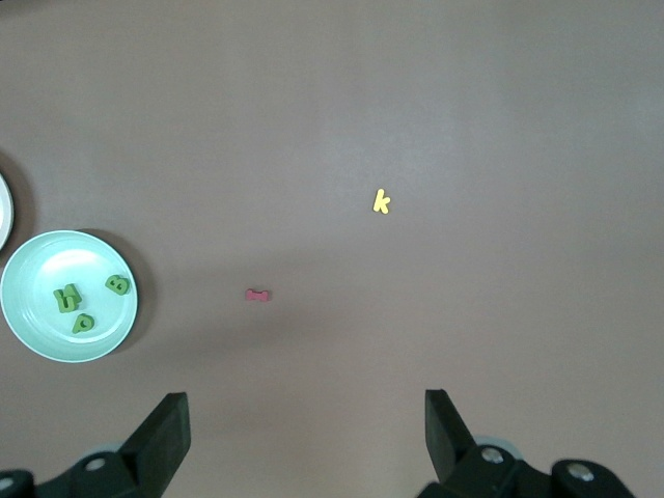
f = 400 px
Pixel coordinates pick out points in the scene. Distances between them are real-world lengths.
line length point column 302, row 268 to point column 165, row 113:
11.9 inches.
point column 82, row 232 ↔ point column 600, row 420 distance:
33.8 inches.
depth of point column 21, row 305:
23.6 inches.
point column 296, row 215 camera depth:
23.8 inches.
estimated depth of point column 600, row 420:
25.6 inches.
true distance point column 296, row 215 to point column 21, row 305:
17.2 inches.
